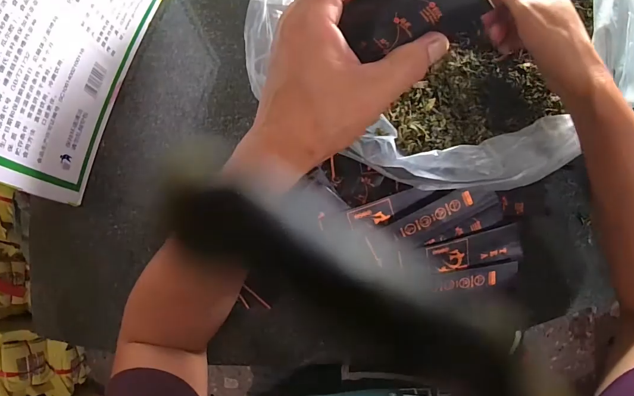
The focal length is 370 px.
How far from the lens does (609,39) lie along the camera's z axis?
0.223 meters

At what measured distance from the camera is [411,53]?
177 mm

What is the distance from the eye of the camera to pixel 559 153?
264 mm

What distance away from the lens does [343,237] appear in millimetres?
342

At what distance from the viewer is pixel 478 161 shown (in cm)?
25.5

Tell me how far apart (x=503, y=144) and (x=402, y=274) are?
15.4cm

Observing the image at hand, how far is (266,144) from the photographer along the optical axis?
0.201 meters

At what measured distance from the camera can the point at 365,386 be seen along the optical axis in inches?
15.42

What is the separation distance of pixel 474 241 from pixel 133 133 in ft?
1.272

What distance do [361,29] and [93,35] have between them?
31.2 centimetres

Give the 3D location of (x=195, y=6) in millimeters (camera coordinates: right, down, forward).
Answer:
(-165, -247, 415)

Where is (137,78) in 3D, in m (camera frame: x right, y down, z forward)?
(-0.228, -0.141, 0.400)

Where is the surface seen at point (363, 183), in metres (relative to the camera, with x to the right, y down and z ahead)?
(0.046, -0.014, 0.359)

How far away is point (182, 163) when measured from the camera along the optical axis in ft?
1.242

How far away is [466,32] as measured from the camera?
0.314 meters
